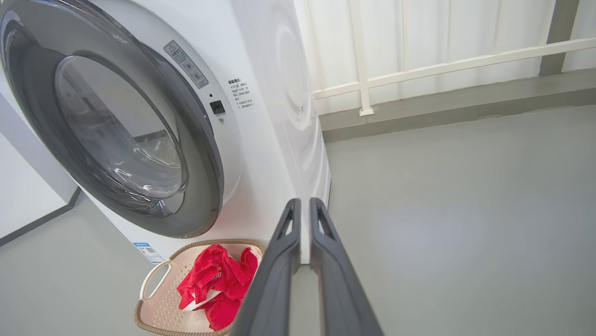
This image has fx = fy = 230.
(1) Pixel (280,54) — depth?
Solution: ~50.1 cm
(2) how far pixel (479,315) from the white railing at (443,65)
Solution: ~121.4 cm
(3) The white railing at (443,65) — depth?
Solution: ~117.7 cm
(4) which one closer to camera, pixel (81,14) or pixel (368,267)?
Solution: pixel (81,14)
